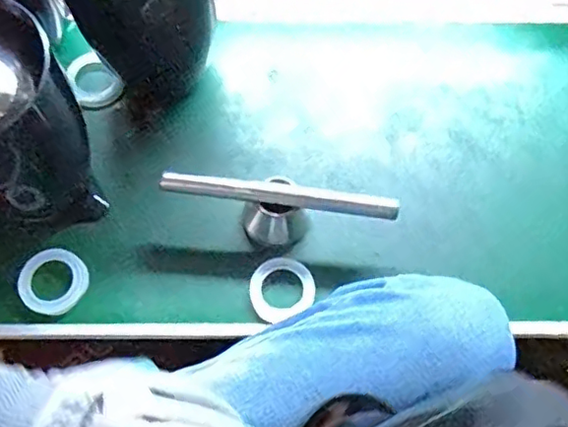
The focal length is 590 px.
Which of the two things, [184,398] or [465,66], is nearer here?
[184,398]

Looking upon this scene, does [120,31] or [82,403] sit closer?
[82,403]

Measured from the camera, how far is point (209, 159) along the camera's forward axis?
581mm

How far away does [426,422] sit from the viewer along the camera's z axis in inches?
10.68

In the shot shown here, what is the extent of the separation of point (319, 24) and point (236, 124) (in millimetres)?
165

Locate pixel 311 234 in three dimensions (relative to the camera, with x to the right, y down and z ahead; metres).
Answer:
(0.025, 0.019, 0.547)

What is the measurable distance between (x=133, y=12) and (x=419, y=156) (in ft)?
0.98

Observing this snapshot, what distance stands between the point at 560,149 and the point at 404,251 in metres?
0.20

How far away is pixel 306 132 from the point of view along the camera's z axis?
0.59 meters

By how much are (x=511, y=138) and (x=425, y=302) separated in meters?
0.27

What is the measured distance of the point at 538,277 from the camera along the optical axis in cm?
56.3

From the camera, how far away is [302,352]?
41.0 cm

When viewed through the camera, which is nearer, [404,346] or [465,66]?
[404,346]

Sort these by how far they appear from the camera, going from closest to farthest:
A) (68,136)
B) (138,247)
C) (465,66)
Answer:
(68,136)
(138,247)
(465,66)

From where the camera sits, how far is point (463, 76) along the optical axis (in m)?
0.62

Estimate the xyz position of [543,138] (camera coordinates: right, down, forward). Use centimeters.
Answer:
(26.2, -7.6, 59.6)

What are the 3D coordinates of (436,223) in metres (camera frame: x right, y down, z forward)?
(0.145, 0.009, 0.565)

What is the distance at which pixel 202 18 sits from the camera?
0.54m

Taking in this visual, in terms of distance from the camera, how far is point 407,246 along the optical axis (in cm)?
55.4

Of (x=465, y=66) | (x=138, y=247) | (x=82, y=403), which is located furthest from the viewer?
(x=465, y=66)

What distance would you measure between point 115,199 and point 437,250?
31.0 centimetres

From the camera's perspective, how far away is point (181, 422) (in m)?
0.29

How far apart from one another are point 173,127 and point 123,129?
0.05m
